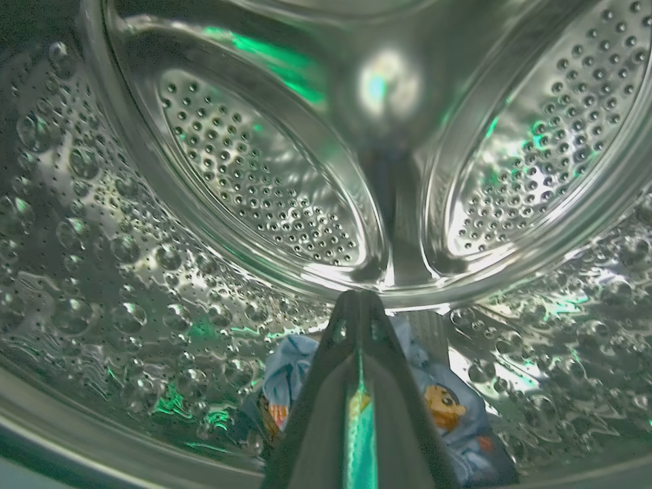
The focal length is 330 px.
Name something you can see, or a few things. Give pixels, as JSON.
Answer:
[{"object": "steel drum", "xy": [257, 169]}, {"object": "clothes", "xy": [447, 408]}]

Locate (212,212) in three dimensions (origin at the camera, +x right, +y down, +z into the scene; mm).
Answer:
(-107, -30, 327)

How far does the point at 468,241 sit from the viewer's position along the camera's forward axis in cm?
32.0

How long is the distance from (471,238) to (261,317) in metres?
0.218

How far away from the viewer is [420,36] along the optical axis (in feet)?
0.801

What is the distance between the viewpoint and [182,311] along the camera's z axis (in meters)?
0.285

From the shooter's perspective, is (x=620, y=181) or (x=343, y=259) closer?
(x=620, y=181)

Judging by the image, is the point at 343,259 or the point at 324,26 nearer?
the point at 324,26

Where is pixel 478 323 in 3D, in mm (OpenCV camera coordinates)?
(146, 76, 304)

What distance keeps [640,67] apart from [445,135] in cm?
14.4

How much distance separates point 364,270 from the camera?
35.6cm

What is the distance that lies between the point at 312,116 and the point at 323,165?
44 mm

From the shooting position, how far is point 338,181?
0.319 meters

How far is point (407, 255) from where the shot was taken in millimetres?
339

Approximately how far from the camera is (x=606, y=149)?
24.8cm

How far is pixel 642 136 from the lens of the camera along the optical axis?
0.230 meters

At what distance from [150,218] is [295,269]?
14.0 cm
